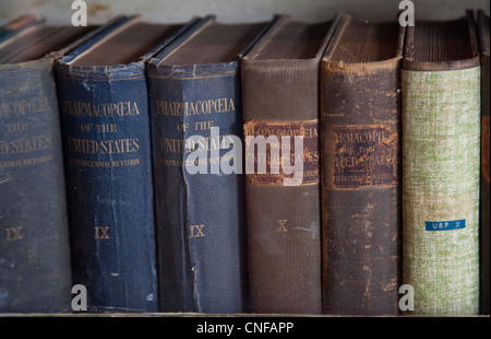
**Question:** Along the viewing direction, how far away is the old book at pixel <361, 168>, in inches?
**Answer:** ~38.5 in

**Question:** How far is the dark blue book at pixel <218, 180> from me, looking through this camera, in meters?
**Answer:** ~1.007 m

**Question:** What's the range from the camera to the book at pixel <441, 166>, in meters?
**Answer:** ~0.975 m

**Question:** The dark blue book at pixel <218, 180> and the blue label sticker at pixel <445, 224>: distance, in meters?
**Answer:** ~0.217 m

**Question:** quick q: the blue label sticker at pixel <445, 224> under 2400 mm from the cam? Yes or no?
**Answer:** yes

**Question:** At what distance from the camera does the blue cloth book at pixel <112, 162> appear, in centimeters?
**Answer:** ~100.0 cm

